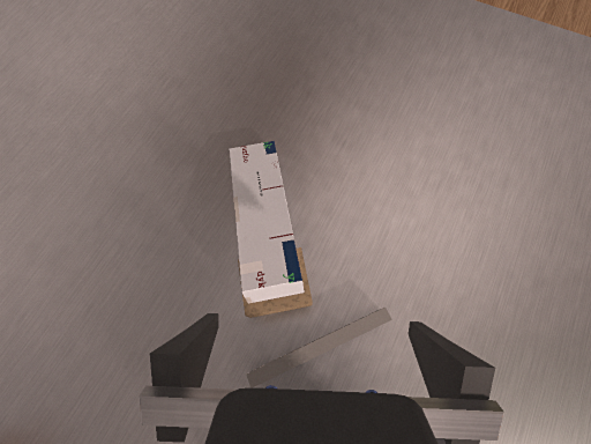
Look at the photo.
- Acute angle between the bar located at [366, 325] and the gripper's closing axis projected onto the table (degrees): 26
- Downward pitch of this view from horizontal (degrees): 71
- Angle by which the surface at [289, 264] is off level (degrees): 15
